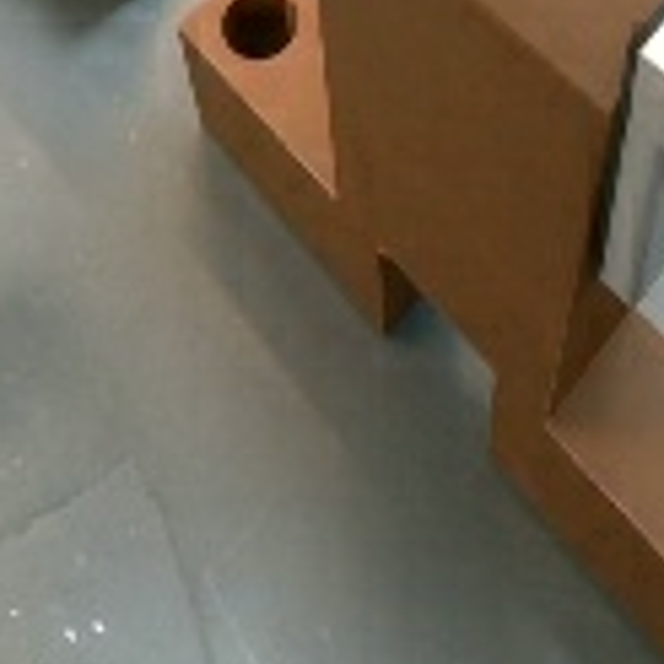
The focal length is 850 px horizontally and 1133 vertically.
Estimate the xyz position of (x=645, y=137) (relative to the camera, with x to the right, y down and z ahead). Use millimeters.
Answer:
(40, -19, 103)

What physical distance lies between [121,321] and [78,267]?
0.058ft

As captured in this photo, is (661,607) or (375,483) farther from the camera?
(375,483)

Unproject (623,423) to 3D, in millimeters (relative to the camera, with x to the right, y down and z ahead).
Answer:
(57, 13, 158)

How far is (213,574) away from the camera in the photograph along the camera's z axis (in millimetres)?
193

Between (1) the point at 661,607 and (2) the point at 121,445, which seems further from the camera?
(2) the point at 121,445

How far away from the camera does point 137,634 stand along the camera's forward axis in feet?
0.622

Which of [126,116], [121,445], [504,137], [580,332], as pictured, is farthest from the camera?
[126,116]

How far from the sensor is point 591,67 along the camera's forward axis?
104mm

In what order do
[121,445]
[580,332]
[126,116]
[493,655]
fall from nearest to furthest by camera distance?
[580,332]
[493,655]
[121,445]
[126,116]

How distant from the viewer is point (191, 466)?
0.665 feet

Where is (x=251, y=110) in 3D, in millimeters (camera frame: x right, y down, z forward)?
(-18, -39, 200)

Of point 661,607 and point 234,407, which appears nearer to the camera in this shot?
point 661,607

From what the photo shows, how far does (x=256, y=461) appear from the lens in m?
0.202

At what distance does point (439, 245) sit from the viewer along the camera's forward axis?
0.514ft

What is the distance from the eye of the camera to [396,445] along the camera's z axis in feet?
0.658

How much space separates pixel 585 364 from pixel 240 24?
112 millimetres

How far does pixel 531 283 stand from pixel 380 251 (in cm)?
5.0

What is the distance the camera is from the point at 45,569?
197mm

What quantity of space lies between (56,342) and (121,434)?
0.026 metres

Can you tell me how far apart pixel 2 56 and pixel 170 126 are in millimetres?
55

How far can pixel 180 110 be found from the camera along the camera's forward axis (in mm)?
243

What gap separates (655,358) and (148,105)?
0.495 feet
